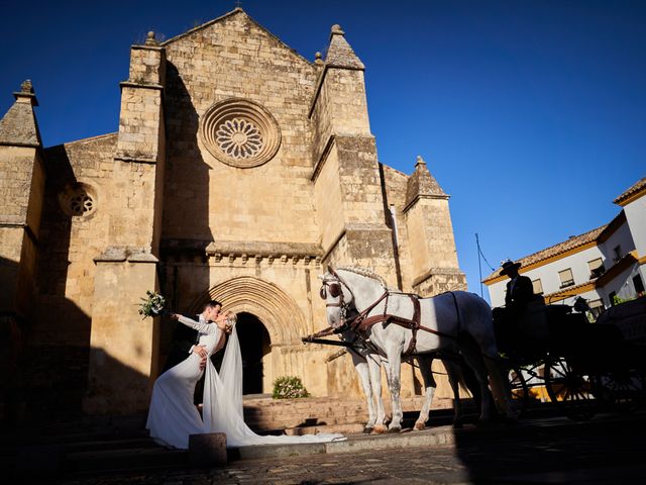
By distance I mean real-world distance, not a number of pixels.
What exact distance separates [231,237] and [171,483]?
10214 millimetres

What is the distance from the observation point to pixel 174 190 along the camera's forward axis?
12938mm

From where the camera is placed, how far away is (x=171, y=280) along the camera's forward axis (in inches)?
470

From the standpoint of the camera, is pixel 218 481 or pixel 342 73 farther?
pixel 342 73

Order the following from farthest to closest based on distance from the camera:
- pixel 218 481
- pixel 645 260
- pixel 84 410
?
1. pixel 645 260
2. pixel 84 410
3. pixel 218 481

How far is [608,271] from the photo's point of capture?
22266 mm

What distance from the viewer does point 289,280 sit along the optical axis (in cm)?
1296

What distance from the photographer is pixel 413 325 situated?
570cm

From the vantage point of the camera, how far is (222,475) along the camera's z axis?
11.2 feet

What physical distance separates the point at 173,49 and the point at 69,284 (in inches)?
310

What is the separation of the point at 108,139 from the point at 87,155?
2.44 feet

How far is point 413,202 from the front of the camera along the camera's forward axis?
13695 millimetres

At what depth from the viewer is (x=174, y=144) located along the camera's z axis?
1334 cm

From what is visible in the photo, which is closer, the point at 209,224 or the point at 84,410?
the point at 84,410

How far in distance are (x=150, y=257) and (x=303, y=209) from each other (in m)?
5.36

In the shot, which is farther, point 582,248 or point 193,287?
point 582,248

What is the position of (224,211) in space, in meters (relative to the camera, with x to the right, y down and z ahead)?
(-2.89, -0.90, 13.23)

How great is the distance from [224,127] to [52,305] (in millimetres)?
7051

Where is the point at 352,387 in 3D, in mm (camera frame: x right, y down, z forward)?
(660, 3210, 9984)

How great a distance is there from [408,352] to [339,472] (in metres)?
2.71

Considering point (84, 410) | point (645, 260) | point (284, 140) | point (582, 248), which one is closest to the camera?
point (84, 410)

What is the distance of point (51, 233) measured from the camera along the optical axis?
38.0 feet

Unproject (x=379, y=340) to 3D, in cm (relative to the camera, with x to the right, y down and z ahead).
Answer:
(71, 124, 573)
